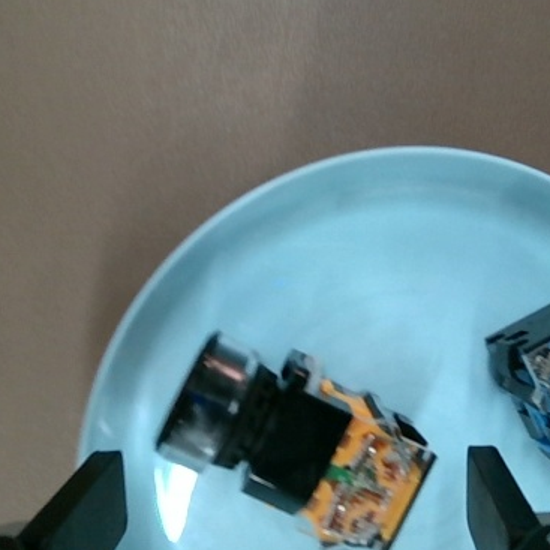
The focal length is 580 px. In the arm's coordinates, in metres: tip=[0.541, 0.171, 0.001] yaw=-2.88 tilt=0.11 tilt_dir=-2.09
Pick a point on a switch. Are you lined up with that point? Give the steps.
Switch: at (301, 451)
Where the gripper would land: (299, 461)
Gap right in the picture ≈ 0.000 m
Gap up in the picture ≈ 0.008 m
Picture right, in the arm's axes = (cos(yaw), sin(yaw)) = (cos(-2.88), sin(-2.88)) = (-0.966, -0.259)
Picture up, in the arm's axes = (-sin(yaw), cos(yaw)) = (0.259, -0.966)
Move = gap right × picture right + gap up × picture up = 0.000 × (-0.966, -0.259) + 0.008 × (0.259, -0.966) = (0.002, -0.008) m
Goal = tip + move = (0.541, 0.171) + (0.002, -0.008) = (0.543, 0.163) m
Length of the move = √(0.002² + (-0.008)²) = 0.008 m
Lined up (within 0.02 m)? 0.008 < 0.02, so yes
